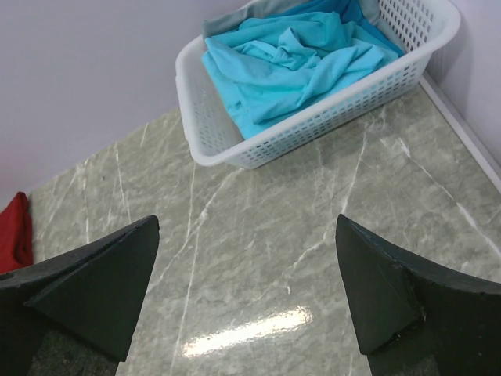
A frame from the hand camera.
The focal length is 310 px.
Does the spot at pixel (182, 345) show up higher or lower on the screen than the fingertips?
lower
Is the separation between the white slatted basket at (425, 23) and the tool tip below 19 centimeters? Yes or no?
no
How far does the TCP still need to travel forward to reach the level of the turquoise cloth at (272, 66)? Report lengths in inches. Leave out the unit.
13.2
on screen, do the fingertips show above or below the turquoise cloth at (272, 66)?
below
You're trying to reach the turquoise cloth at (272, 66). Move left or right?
right
